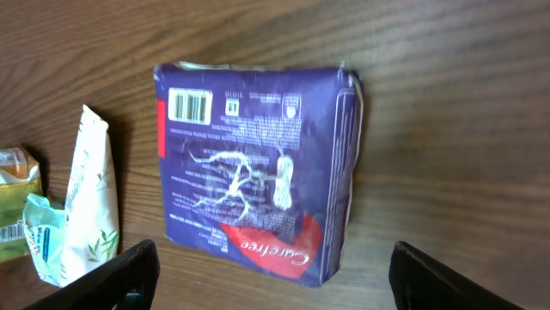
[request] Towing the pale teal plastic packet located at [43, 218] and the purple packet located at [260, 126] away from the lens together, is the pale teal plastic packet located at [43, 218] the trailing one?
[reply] no
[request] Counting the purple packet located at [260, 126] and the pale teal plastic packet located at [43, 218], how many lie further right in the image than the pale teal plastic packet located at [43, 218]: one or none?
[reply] one
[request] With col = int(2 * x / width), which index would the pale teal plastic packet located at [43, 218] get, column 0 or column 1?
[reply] column 0
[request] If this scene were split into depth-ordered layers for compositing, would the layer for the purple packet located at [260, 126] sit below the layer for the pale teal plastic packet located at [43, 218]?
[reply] no
